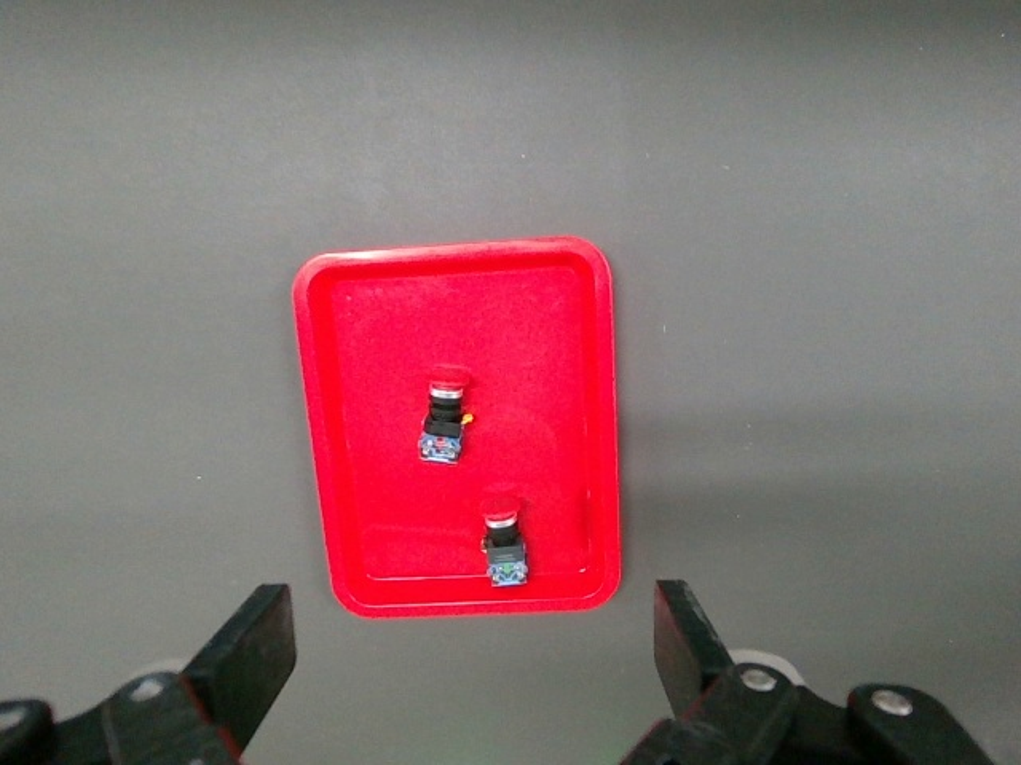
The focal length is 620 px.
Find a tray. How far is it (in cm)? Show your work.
Pixel: (367, 415)
Opposite edges: (450, 245), (474, 614)
Span in the image = sqrt((474 - 450)^2 + (614 - 245)^2) = 370 px
Real span: about 33.5 cm
Depth = focal length * real span / span in the image = 620 * 33.5 / 370 = 56.1 cm
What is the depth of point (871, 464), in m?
0.56
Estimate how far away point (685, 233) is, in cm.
52.1
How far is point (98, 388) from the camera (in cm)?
56.5
